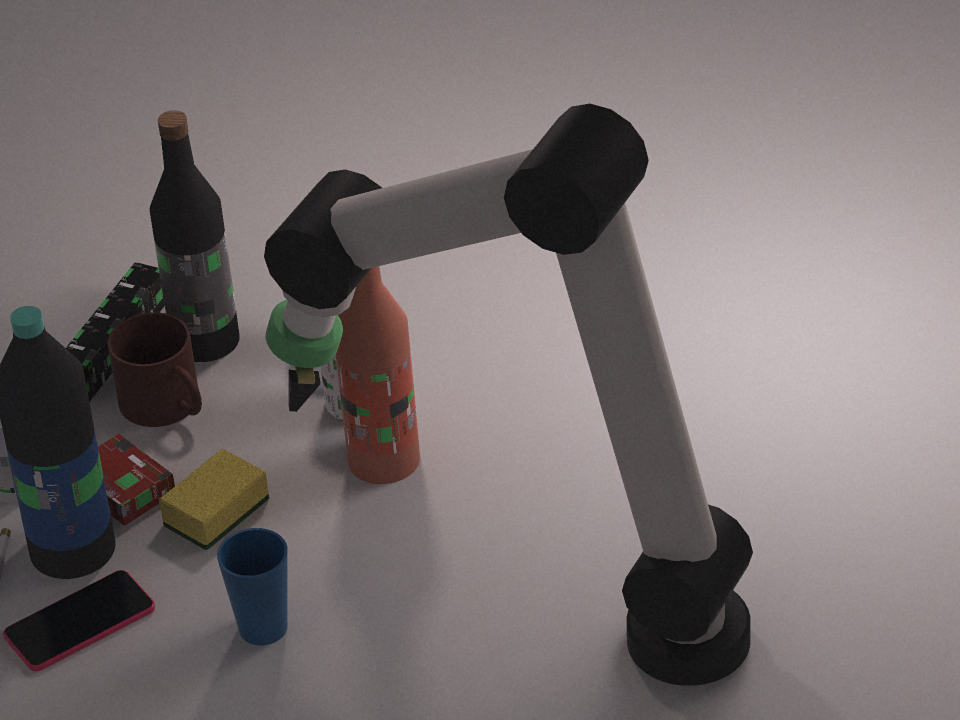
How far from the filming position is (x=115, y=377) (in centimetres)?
319.9

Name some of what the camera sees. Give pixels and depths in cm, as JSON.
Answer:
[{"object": "cup", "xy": [256, 583], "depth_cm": 289.5}, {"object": "mug", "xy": [154, 369], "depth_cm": 316.3}]

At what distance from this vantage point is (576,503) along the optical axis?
309.2cm

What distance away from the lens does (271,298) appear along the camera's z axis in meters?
3.367

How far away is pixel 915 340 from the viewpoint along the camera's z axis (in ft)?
10.676

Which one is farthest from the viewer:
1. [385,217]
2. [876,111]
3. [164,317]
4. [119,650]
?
[876,111]

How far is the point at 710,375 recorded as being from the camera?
127.14 inches

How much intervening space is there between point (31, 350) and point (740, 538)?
69.9 centimetres

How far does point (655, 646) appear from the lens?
2887 millimetres

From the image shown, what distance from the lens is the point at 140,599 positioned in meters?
3.010

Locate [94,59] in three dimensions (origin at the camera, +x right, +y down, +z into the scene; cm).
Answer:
(-47.7, -37.2, 373.5)

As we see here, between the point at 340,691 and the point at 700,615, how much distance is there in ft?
1.185

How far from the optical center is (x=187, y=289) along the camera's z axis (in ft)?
10.576

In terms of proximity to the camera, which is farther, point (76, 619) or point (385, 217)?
point (76, 619)

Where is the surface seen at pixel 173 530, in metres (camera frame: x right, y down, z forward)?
(-0.314, 0.174, 3.090)

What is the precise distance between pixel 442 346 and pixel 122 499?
1.349ft

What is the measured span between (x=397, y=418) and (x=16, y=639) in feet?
1.451

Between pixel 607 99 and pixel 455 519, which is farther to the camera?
pixel 607 99
